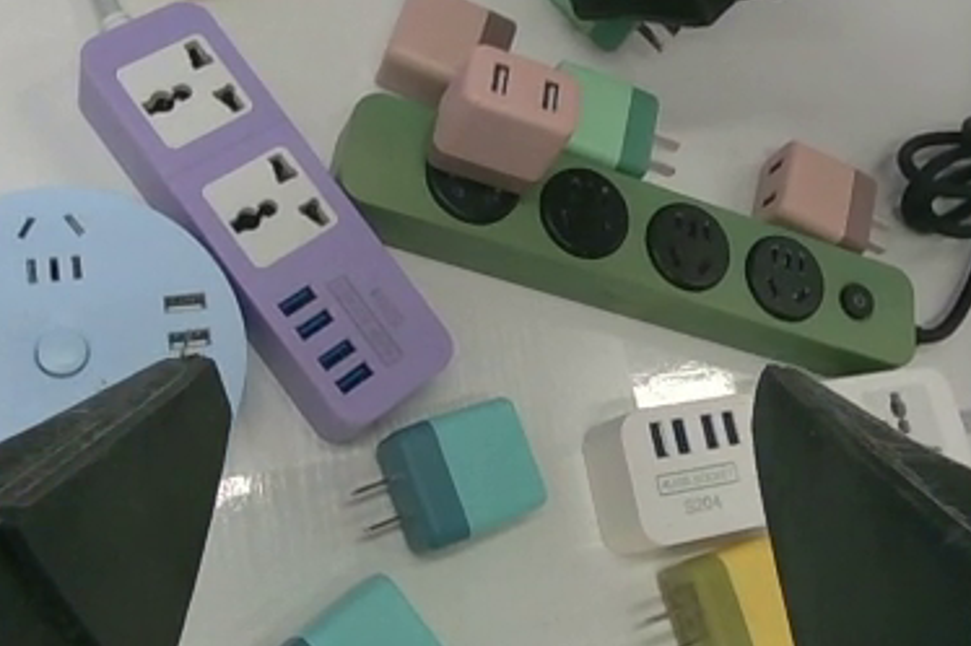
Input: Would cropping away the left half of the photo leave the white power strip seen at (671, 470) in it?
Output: yes
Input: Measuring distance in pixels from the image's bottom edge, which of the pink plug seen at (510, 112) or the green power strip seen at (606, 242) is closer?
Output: the green power strip
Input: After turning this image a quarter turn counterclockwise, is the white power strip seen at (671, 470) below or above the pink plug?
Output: above
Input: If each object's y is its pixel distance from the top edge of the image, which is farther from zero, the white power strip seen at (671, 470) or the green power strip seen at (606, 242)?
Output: the white power strip
